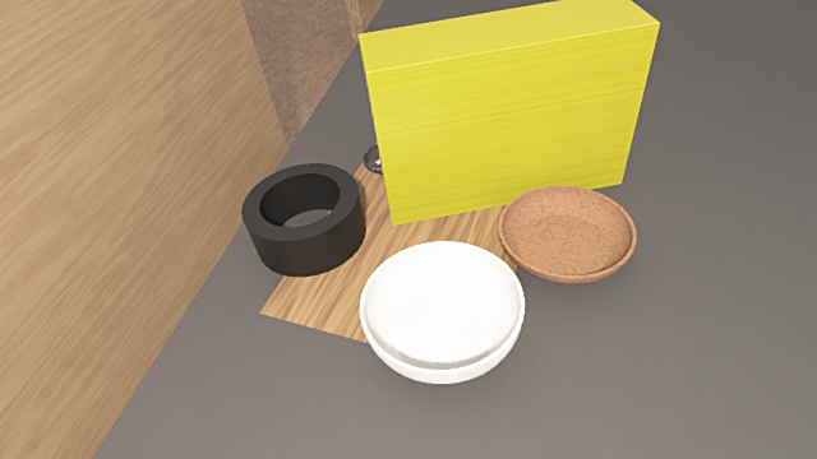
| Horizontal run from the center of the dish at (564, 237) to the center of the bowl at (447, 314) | 14.0 cm |
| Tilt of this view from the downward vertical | 46 degrees |
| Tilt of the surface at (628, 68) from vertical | 0 degrees |
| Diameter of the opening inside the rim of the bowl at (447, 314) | 11.6 cm |
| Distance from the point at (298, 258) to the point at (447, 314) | 14.1 cm |
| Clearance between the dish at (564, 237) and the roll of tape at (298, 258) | 12.7 cm |
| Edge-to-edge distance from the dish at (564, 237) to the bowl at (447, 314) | 2.4 cm |
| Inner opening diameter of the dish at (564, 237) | 10.9 cm |
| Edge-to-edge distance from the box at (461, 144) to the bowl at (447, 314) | 7.3 cm |
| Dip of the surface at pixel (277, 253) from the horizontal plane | 90 degrees |
